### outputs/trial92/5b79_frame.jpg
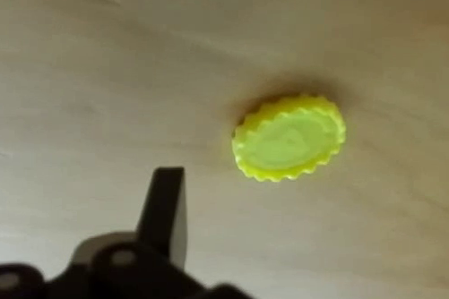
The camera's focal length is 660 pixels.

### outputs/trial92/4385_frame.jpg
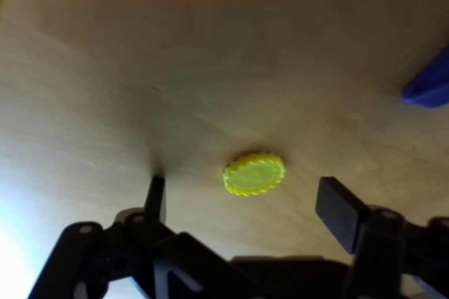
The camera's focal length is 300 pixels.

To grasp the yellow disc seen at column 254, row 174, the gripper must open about 3.1 cm.
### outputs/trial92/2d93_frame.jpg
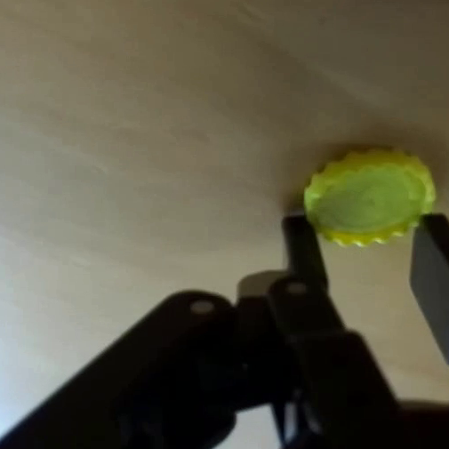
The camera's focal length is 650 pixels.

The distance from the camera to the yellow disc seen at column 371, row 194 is 15.6 cm.
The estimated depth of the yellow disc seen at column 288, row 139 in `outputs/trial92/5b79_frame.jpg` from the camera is 17.8 cm.
